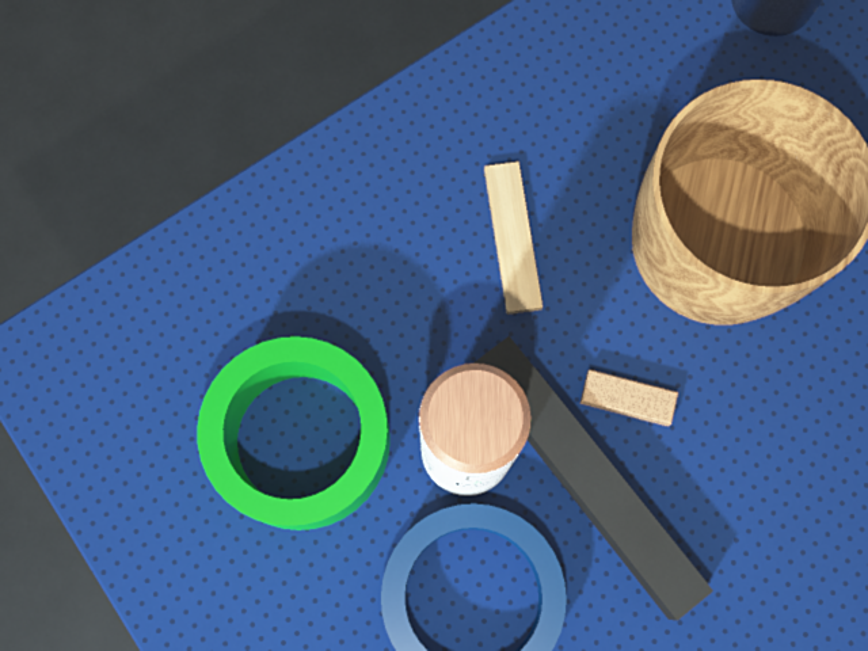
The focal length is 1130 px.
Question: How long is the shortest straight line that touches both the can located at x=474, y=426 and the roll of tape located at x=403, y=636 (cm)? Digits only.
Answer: 0.7

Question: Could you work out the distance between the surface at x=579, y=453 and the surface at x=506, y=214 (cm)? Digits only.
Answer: 15.4

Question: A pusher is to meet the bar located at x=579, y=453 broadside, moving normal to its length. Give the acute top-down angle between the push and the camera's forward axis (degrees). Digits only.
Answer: 53

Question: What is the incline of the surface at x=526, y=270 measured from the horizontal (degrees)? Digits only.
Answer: 0

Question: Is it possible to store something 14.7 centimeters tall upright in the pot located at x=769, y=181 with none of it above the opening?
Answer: No.

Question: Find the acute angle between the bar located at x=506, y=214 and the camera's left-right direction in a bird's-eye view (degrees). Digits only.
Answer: 82

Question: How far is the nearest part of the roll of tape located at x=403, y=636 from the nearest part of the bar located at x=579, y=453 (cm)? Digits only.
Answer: 3.0

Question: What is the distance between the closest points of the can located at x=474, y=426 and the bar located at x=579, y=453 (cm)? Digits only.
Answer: 0.5

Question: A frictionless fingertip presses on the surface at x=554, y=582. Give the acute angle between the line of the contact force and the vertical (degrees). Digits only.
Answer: 0

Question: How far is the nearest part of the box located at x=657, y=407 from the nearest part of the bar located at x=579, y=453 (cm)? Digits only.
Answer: 1.2

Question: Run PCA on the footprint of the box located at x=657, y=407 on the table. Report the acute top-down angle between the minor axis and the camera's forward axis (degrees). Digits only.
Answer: 15

